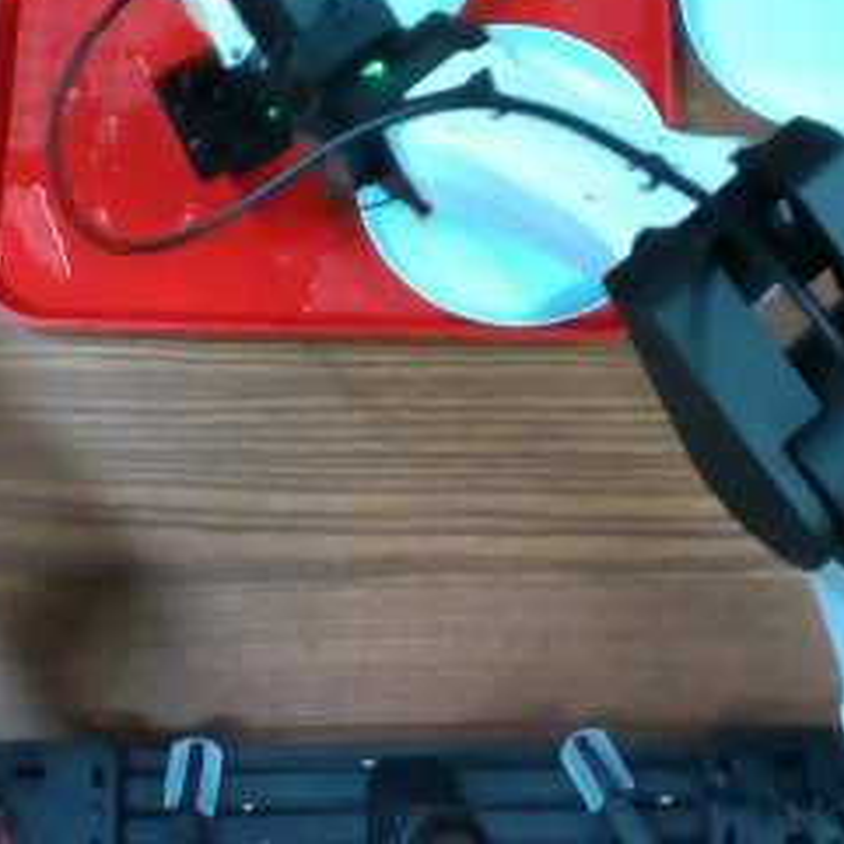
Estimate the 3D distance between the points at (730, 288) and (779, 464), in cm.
5.8
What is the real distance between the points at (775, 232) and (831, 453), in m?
0.079
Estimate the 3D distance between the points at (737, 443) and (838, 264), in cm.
8.7
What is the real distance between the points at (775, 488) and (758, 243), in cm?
8.6
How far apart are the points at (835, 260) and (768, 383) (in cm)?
7.4
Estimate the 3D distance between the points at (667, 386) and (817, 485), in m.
0.057
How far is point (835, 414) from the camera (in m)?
0.518
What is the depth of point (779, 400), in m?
0.510
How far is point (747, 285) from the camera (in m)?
0.552
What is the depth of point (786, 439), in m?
0.510
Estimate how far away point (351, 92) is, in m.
0.696
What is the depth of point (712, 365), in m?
0.505
